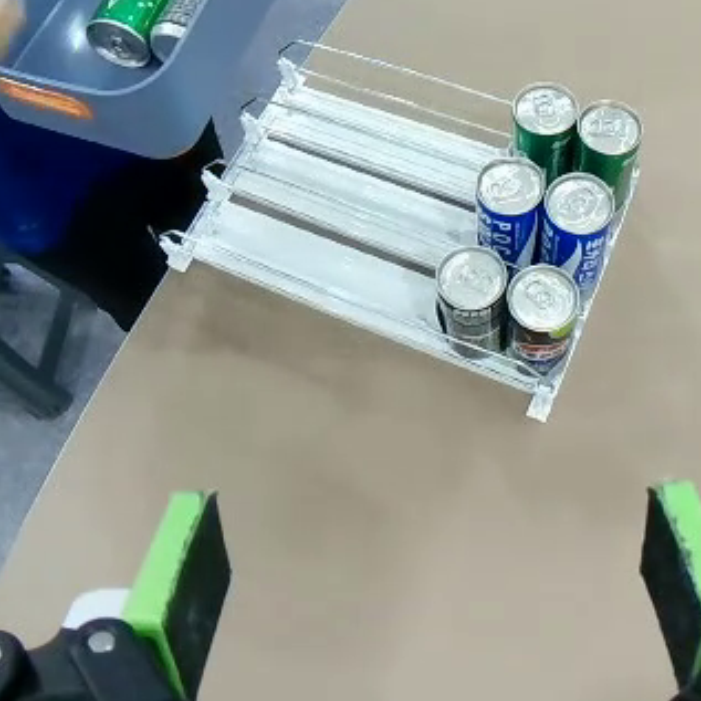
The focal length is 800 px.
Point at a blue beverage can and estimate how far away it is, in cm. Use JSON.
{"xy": [509, 182], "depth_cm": 58.5}
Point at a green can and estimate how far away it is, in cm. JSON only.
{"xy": [545, 109], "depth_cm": 61.3}
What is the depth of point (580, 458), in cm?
63.0
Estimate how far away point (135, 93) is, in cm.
44.3
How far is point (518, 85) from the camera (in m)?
0.80
